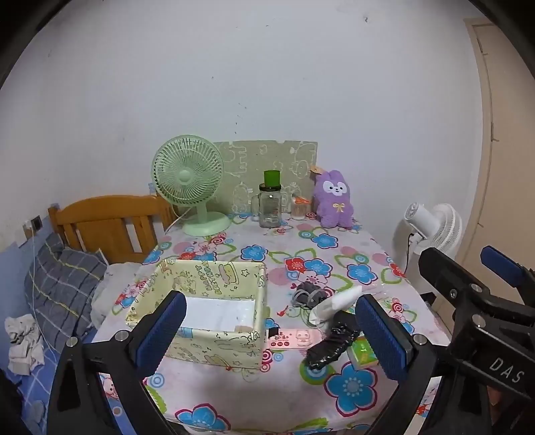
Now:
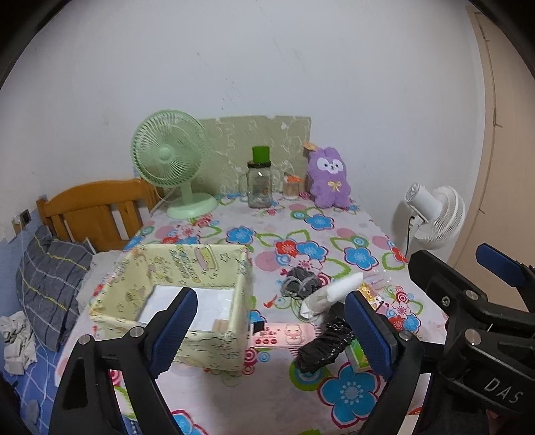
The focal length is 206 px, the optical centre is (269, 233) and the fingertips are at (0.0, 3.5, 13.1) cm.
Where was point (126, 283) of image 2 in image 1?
[155, 293]
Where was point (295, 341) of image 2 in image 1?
[304, 343]
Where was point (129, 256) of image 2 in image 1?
[157, 269]
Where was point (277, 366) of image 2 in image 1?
[289, 364]
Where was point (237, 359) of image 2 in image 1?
[258, 356]
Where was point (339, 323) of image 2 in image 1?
[341, 328]
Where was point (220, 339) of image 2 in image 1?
[247, 338]
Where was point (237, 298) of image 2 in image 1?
[260, 307]
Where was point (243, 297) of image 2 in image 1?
[263, 306]
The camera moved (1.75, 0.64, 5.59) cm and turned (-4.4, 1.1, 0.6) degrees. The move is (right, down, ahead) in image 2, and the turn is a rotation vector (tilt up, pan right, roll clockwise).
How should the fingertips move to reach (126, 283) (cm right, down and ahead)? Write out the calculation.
Same point in image 1: (155, 293)
Lens distortion: too large to triangulate
Depth by eye ≈ 25.3 cm
Right of the camera ≈ -21.9 cm
Down from the camera ≈ 7.6 cm
From the fingertips = (right, down, depth) − fingertips = (-21.9, 7.6, 25.3) − (0.0, 3.5, 13.1) = (-21.9, 4.1, 12.2) cm
Is that point where the fingertips would close? no
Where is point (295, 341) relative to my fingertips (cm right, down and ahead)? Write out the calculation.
Same point in image 1: (304, 343)
Lens distortion: too large to triangulate
Depth by eye ≈ 25.6 cm
Right of the camera ≈ 3.5 cm
Down from the camera ≈ 14.8 cm
From the fingertips = (right, down, depth) − fingertips = (3.5, 14.8, 25.6) − (0.0, 3.5, 13.1) = (3.5, 11.3, 12.5) cm
Is that point where the fingertips would close? no
